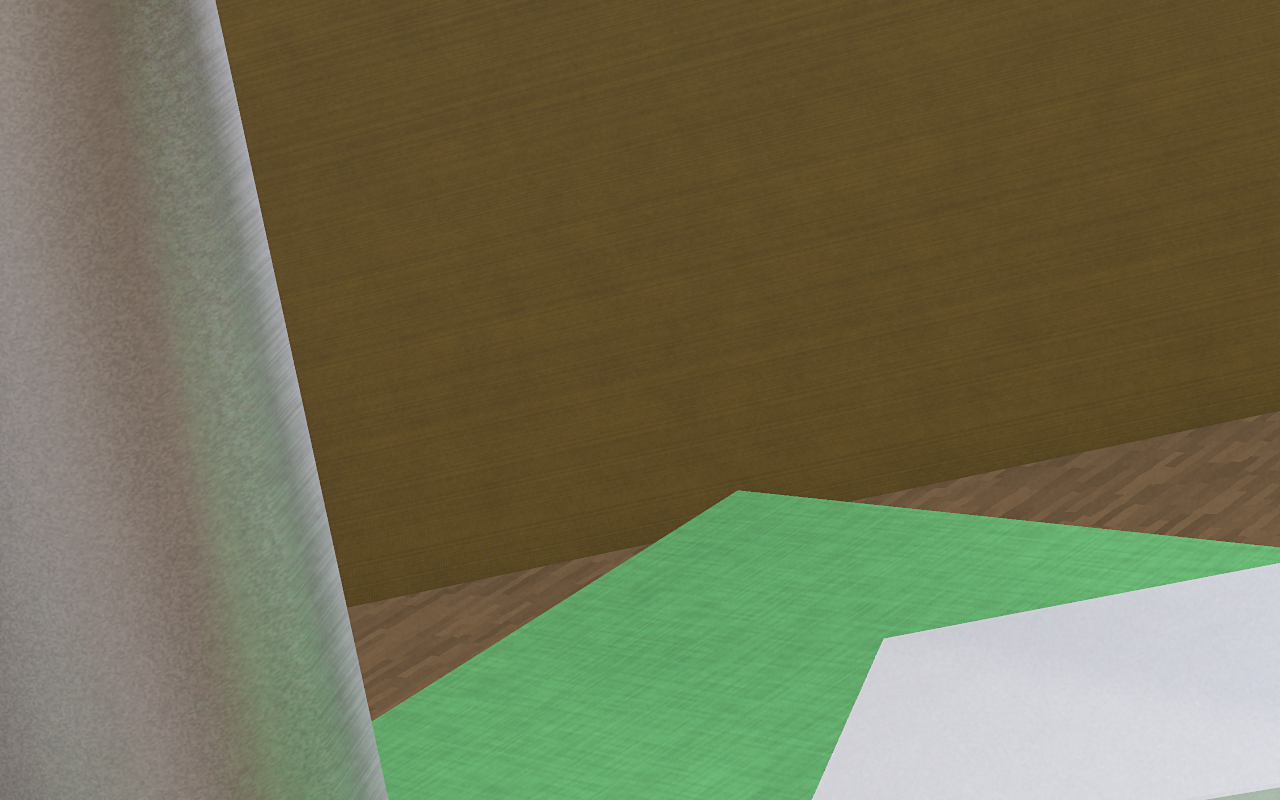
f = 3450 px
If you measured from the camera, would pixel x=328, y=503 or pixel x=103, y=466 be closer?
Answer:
Pixel x=103, y=466 sits closer.
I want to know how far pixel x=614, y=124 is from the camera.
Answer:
Maybe 12.5 feet.
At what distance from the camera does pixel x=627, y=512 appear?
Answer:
The camera is 13.1 feet from pixel x=627, y=512.
